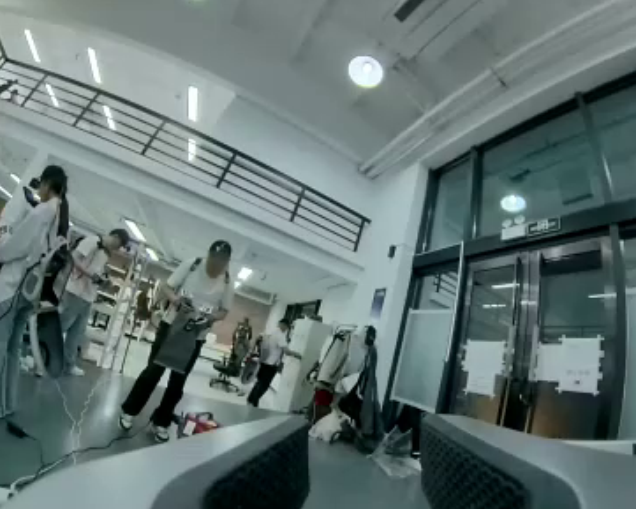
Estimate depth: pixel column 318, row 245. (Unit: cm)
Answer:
About 444.2 cm.
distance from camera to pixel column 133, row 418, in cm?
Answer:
About 196.0 cm.
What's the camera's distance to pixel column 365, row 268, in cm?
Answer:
About 468.8 cm.
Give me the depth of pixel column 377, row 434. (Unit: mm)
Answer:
About 2743 mm.
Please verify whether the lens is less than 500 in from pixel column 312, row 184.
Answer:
Yes.
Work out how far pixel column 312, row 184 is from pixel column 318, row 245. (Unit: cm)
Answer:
About 129.0 cm.
